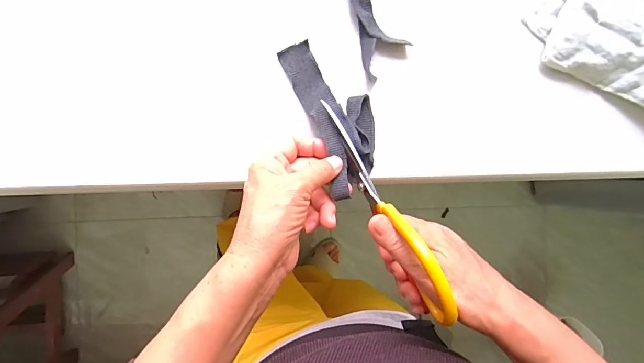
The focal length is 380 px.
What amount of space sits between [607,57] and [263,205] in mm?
363

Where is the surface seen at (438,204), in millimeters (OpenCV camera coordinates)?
(415, 80, 1393)

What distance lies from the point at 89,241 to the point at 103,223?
73 mm

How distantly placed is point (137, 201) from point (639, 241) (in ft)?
5.855

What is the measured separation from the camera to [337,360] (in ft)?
0.927

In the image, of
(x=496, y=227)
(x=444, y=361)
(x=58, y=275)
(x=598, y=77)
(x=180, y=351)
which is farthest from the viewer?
(x=496, y=227)

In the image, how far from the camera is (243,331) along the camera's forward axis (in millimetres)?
278

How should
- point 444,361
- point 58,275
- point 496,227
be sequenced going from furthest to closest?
point 496,227 > point 58,275 > point 444,361

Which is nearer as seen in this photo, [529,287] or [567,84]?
[567,84]

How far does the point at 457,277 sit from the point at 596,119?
30.3cm

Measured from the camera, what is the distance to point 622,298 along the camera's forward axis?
154.9cm

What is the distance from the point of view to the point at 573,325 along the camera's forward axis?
1.220 m

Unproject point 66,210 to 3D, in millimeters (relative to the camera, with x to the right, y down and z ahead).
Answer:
(-776, 89, 1132)

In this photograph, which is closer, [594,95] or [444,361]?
[444,361]

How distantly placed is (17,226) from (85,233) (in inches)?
6.98

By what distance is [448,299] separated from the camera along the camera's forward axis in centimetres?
26.9

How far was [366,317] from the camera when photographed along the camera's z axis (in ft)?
1.485

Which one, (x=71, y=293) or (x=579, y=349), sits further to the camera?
(x=71, y=293)

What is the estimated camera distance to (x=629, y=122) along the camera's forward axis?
0.432m

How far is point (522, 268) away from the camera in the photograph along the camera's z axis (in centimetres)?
145.8

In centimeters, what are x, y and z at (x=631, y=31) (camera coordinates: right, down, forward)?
(29.8, -14.5, 38.0)

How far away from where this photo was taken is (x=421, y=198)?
4.554ft

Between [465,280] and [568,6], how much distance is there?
298 millimetres
